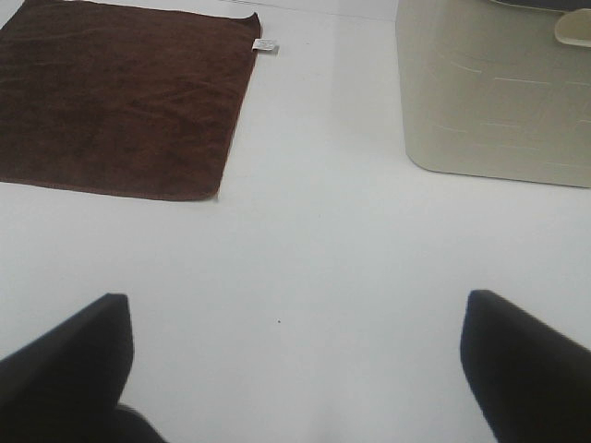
Operator: Looking at this photo, what's the depth of the spot at <294, 200>?
a: 41.6 in b: 27.4 in c: 18.0 in
Robot: c: 18.0 in
Operator: What is the distance between the camera and the towel @ <121, 97>?
a: 21.2 in b: 10.9 in
Robot: a: 21.2 in
Operator: Need depth of the spot at <65, 149> from the camera.
a: 12.2 in b: 19.0 in
Robot: b: 19.0 in
Operator: What's the camera depth reading for the spot at <189, 55>?
a: 5.3 in b: 49.5 in c: 11.2 in d: 23.5 in
Robot: d: 23.5 in
Operator: Compared with the spot at <426, 30>, is the spot at <158, 92> closer to the camera?
a: Yes b: No
Robot: b: No
Operator: What distance is the spot at <529, 162> from the camera at?
a: 32.5 in b: 18.0 in c: 5.5 in d: 10.0 in
Robot: b: 18.0 in
